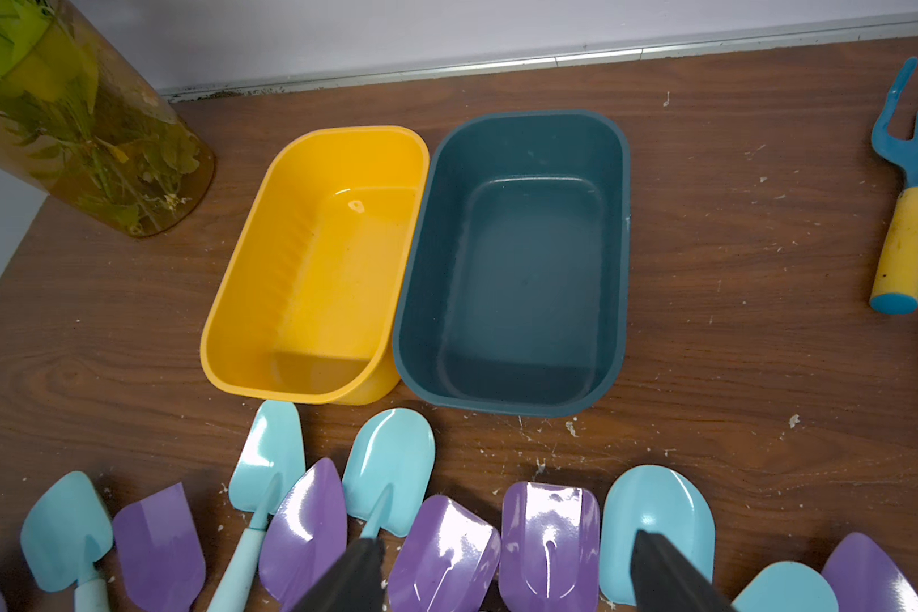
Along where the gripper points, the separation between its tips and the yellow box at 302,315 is 29 centimetres.
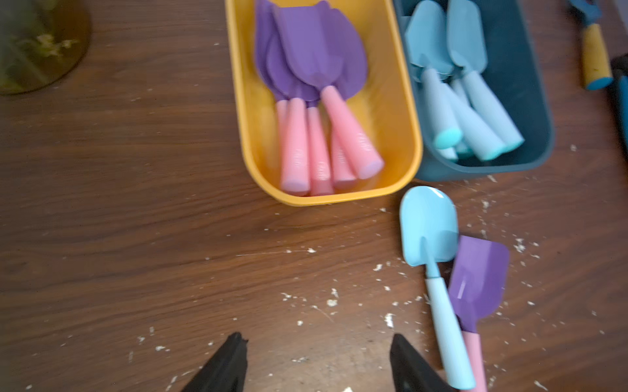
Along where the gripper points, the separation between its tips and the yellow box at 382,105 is 22 centimetres.
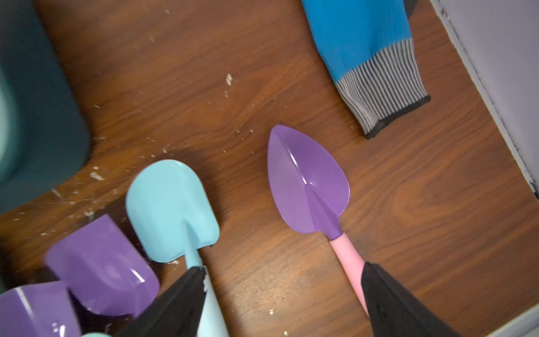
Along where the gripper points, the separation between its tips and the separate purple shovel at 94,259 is 6 centimetres.
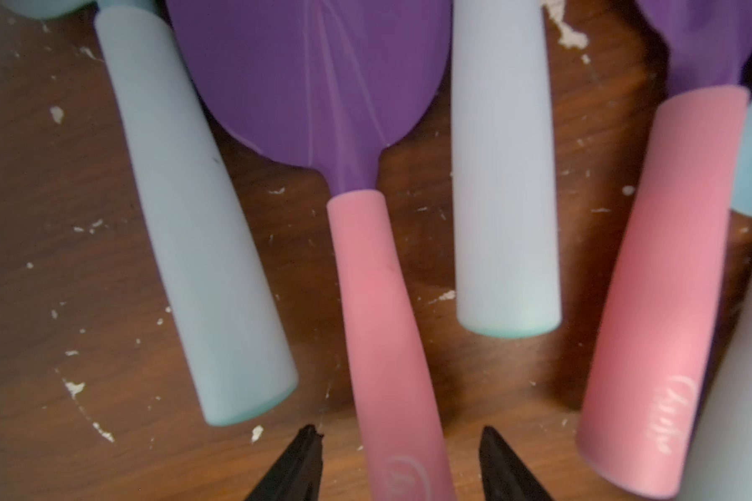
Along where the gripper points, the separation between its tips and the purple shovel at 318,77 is 4 centimetres.
